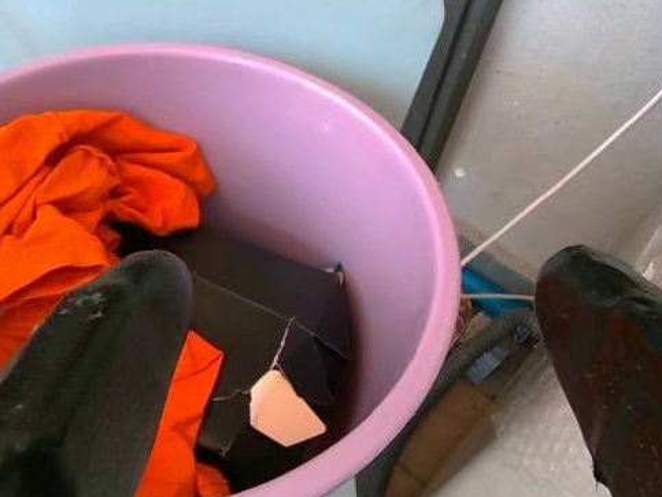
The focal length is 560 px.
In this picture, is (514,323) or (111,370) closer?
(111,370)

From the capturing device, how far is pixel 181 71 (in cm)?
38.9

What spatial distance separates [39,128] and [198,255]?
0.444 feet

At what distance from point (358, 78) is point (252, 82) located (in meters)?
0.10

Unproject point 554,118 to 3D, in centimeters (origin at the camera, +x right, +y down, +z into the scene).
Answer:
(32.4, -19.0, 79.9)

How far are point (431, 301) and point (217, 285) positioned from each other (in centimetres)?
16.8

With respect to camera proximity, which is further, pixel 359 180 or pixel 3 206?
pixel 359 180

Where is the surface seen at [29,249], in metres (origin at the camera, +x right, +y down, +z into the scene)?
(-0.169, 0.001, 0.306)

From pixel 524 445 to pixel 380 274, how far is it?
14.4 centimetres

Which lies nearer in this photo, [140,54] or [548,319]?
[548,319]

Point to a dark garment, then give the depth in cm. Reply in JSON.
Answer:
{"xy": [281, 334], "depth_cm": 36.9}

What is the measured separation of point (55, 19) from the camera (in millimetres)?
392

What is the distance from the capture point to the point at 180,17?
1.311 feet

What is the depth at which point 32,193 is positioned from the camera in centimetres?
32.9

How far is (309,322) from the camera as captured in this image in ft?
1.26

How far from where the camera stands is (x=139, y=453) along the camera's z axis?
8.0cm

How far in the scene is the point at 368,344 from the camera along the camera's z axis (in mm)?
400

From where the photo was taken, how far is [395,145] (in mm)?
359
